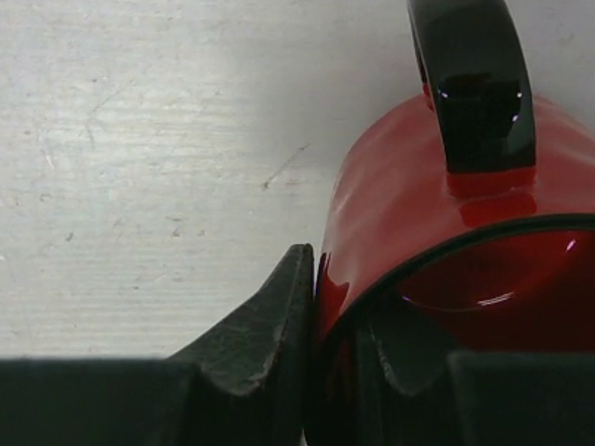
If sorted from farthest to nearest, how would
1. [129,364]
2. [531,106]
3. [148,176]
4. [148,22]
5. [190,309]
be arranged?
[190,309], [148,176], [148,22], [531,106], [129,364]

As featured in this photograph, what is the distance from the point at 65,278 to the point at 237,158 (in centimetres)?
7.8

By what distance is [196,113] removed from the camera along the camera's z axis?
0.18 m

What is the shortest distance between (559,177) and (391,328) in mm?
38

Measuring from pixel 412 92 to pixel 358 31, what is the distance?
2.6 cm

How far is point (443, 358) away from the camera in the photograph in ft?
0.25

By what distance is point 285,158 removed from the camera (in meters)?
0.19

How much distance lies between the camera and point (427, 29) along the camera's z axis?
0.274 feet

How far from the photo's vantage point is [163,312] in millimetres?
219

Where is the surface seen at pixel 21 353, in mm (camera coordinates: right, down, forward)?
(-104, 49, 229)

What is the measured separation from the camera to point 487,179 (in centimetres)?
9.2

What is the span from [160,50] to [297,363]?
11.3 cm

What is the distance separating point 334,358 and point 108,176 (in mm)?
119

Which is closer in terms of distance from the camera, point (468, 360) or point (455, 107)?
point (468, 360)

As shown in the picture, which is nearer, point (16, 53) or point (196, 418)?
point (196, 418)

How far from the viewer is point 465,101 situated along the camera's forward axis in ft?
0.28

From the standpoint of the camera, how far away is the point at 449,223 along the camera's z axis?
0.09 meters

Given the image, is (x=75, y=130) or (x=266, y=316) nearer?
(x=266, y=316)

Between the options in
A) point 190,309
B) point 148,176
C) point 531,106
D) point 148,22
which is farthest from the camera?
point 190,309

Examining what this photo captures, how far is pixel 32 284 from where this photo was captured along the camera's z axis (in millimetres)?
213

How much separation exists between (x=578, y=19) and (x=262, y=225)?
0.12 m

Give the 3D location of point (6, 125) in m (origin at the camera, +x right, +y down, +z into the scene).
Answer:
(-0.090, -0.031, 0.184)

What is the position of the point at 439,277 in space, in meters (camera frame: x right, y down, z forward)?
(0.044, 0.017, 0.179)
